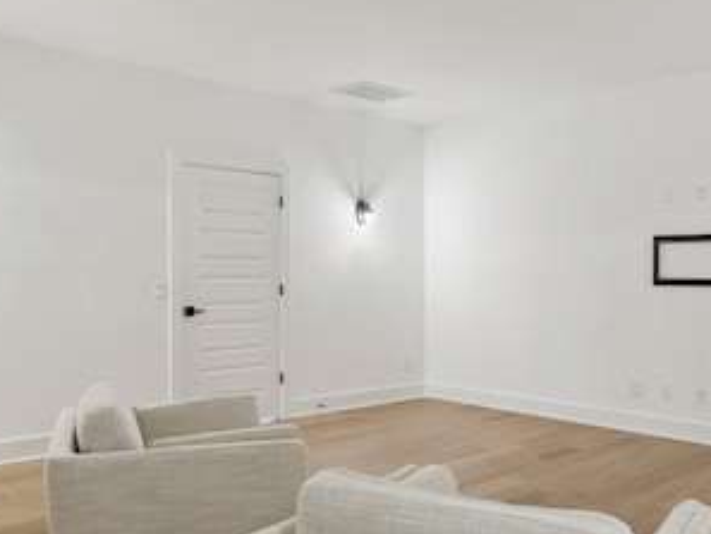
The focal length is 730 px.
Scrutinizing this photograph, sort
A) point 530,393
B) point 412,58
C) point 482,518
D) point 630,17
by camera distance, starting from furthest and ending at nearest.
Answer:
point 530,393, point 412,58, point 630,17, point 482,518

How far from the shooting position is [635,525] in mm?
3535

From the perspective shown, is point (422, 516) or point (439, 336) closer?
point (422, 516)

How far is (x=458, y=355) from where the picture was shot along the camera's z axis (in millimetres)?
7129

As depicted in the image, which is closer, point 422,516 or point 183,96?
point 422,516

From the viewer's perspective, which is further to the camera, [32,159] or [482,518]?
[32,159]

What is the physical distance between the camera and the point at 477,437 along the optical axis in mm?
5494

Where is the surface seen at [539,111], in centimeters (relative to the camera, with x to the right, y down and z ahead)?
(166, -139, 648)

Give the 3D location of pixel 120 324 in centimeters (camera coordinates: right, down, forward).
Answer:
(-170, 42, 537)

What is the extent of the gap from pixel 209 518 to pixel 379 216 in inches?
184

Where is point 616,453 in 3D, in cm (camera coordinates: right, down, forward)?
(182, 130, 495)

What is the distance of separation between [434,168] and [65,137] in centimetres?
360

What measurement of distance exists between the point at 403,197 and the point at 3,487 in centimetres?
439

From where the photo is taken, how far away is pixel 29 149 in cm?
500

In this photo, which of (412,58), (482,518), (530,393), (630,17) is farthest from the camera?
(530,393)

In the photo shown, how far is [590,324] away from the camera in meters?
6.04

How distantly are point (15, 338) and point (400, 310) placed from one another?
3.56m

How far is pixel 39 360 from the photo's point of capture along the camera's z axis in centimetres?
502

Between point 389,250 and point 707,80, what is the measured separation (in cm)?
315

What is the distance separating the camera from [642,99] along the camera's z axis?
574 cm

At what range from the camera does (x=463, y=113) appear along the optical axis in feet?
22.7

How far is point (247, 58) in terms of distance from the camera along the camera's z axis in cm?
526

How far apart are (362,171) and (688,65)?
9.65 ft
